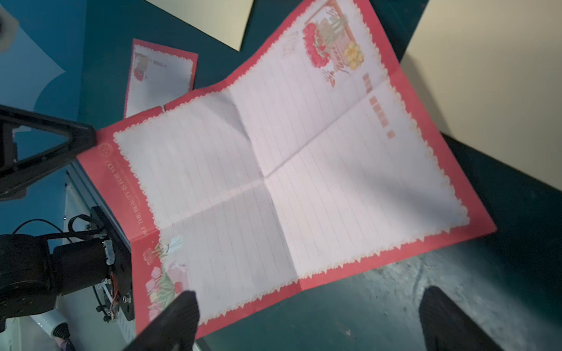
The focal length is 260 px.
camera-to-spot at (132,6) distance = 14 inches
depth of the spot at (414,163) = 5 inches
depth reading for the spot at (240,346) = 9 inches
line length the spot at (154,15) to the spot at (10,133) = 8 inches
the spot at (470,66) depth from viewpoint = 4 inches
the spot at (154,15) camera range = 12 inches
the spot at (10,133) range from camera = 8 inches
